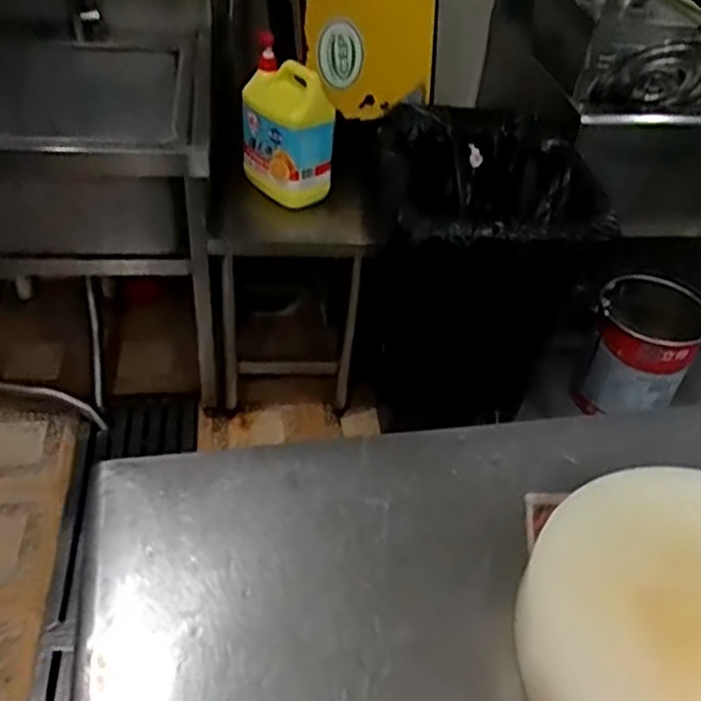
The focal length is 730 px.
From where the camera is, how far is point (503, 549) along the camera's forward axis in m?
0.76

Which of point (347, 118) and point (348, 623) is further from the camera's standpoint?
point (347, 118)

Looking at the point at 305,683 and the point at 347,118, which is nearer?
the point at 305,683

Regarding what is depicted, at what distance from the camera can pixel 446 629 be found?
0.69 m

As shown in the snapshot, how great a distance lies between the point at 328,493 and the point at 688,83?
4.927 feet

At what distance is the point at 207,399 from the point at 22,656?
67.3cm

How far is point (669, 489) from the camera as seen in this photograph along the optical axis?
75.0cm

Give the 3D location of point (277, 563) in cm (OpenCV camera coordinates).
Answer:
(-7.4, 21.5, 74.2)

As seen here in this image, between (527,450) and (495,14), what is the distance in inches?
72.65

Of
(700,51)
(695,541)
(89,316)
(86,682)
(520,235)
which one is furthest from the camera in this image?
(89,316)

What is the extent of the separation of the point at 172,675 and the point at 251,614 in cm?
9.0

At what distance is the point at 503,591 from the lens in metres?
0.72

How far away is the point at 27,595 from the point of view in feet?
4.91

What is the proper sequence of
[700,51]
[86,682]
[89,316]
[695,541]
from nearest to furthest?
[86,682] → [695,541] → [700,51] → [89,316]

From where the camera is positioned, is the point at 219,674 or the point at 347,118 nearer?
the point at 219,674

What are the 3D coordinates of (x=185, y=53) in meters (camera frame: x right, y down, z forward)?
(-0.399, -0.721, 1.797)

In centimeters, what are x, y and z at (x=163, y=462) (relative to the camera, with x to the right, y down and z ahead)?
(-20.7, 12.4, 81.7)

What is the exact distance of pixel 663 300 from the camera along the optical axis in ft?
6.87

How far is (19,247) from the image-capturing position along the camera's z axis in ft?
5.08

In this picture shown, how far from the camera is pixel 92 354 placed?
2096 millimetres

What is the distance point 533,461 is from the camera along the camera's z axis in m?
0.87

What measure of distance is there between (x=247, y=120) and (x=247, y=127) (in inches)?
0.69

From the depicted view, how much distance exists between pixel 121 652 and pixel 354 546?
241mm
